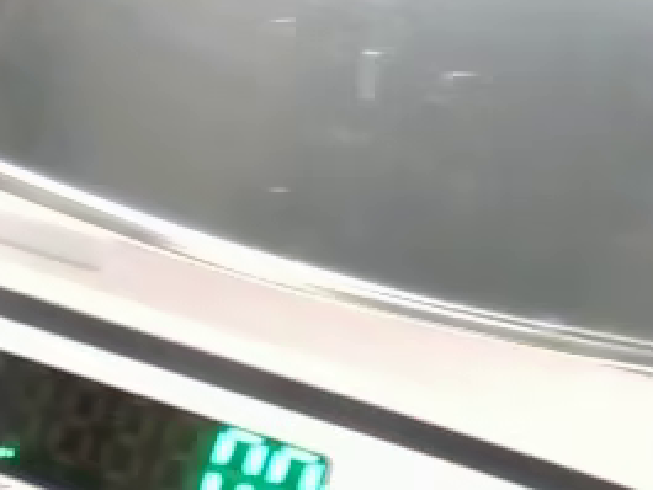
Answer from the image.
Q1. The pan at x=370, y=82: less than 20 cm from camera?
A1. No

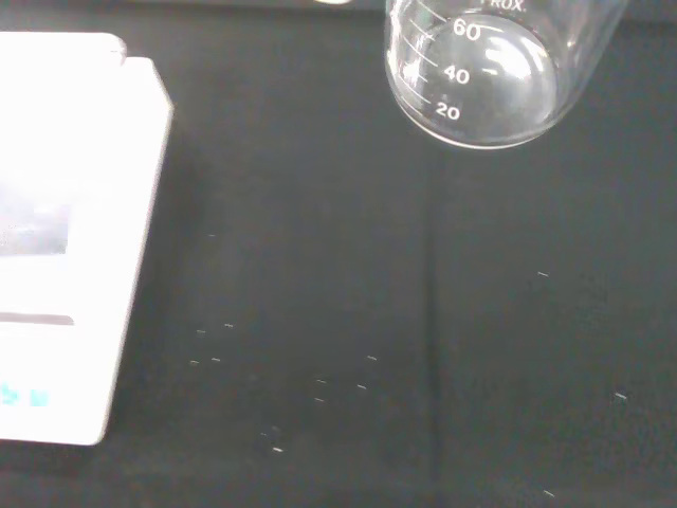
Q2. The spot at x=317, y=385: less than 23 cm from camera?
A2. No

